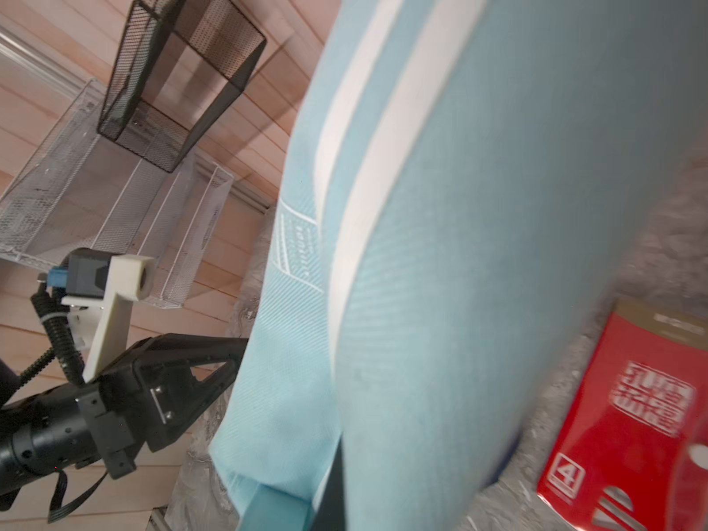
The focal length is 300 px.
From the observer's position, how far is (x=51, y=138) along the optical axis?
1.803 feet

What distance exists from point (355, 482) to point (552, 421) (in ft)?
0.844

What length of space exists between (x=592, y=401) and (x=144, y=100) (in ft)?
2.829

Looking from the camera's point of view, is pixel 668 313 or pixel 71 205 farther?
pixel 71 205

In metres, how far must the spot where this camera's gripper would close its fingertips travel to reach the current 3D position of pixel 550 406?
0.237

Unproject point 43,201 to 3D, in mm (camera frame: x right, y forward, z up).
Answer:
(-563, 548, 109)

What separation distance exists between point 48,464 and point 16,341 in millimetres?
538

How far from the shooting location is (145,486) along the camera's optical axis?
2.159 ft

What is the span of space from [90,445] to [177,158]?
1.773ft

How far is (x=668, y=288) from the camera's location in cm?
22.7

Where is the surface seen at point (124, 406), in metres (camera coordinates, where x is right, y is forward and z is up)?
(-0.163, 0.216, -0.094)

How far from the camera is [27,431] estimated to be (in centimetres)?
21.1

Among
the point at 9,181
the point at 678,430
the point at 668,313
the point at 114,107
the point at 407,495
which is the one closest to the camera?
the point at 407,495

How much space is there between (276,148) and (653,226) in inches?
26.85

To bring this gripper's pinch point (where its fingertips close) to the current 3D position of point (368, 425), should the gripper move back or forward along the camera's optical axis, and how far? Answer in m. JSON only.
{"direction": "back", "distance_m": 0.028}

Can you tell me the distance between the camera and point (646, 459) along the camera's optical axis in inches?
7.85

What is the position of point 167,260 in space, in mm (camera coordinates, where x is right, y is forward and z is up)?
(-394, 637, 10)

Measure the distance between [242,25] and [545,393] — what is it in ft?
1.903

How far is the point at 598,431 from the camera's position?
8.69 inches

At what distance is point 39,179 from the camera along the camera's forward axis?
542 mm

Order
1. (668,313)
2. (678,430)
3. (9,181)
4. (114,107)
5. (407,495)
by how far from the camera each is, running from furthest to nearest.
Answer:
(9,181), (114,107), (668,313), (678,430), (407,495)

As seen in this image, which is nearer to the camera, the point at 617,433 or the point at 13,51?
the point at 617,433

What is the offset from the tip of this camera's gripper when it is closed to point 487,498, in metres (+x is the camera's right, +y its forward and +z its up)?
(0.115, 0.162, -0.140)

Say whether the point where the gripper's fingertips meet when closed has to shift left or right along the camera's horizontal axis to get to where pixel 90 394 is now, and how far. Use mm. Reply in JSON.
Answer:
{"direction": "left", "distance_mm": 173}

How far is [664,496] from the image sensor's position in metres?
0.188

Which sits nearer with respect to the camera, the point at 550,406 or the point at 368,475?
the point at 368,475

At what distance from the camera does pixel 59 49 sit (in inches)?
22.96
